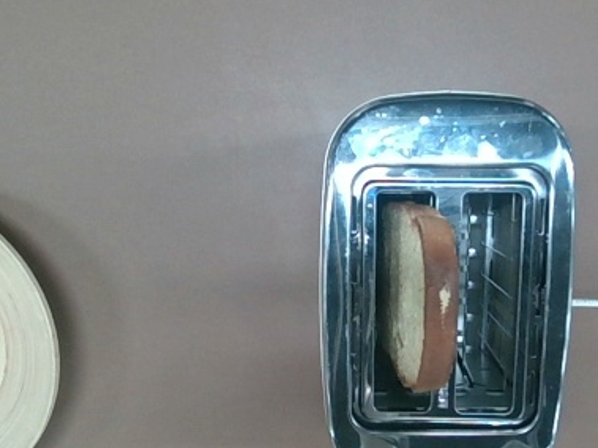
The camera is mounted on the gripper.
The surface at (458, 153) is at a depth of 0.36m.
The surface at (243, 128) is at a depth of 0.56m.
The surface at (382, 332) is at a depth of 0.41m.
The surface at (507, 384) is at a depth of 0.39m.
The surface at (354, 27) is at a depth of 0.54m.
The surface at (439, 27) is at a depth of 0.53m.
